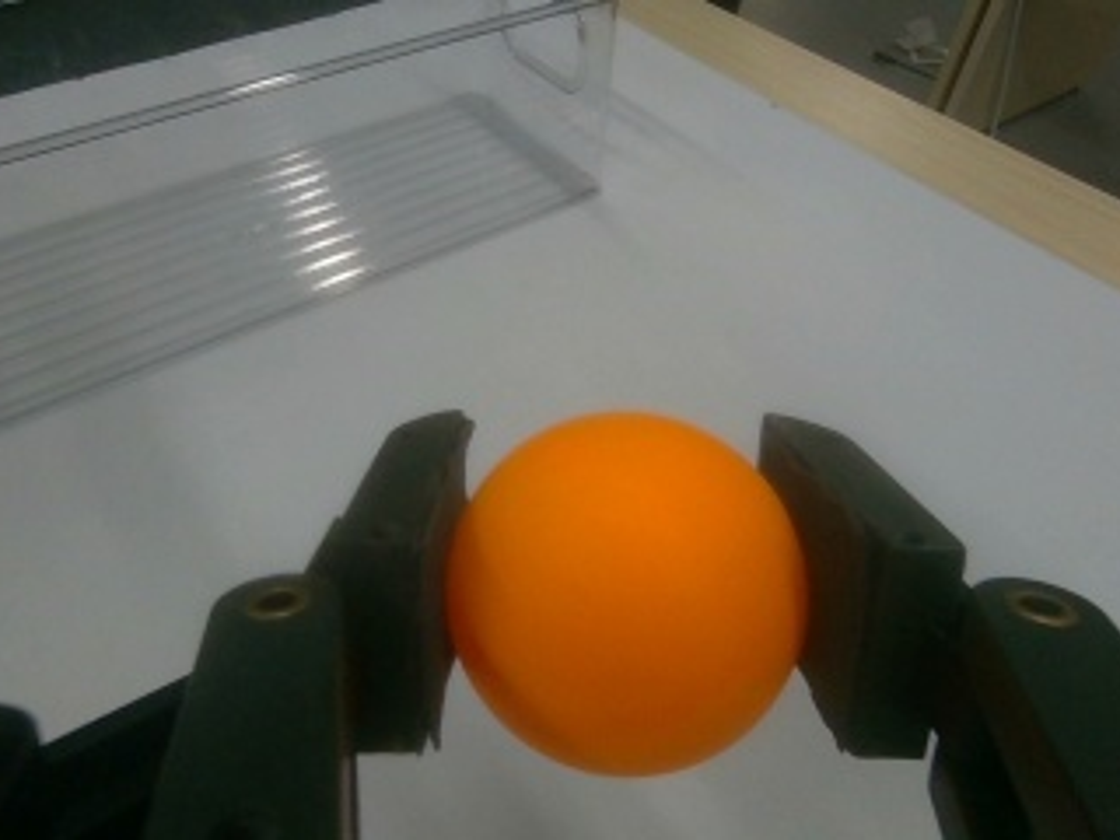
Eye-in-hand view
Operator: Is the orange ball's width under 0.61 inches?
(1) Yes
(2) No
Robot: 2
